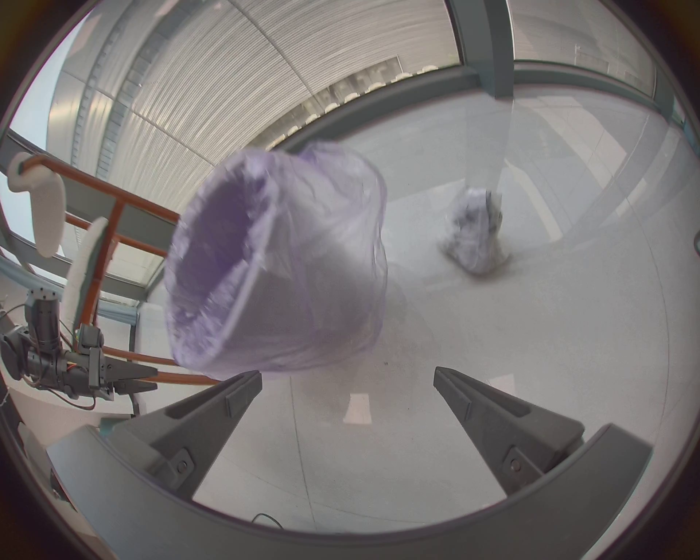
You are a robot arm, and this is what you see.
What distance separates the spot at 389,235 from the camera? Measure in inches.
I'd say 13.2 in.
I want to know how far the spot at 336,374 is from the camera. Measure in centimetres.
Roughly 31.3 cm from the viewpoint.
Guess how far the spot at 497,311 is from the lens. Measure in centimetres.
Looks like 22.7 cm.
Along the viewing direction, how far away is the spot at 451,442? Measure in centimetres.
Roughly 20.2 cm from the viewpoint.
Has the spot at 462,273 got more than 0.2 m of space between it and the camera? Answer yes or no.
yes
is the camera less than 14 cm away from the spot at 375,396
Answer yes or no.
no
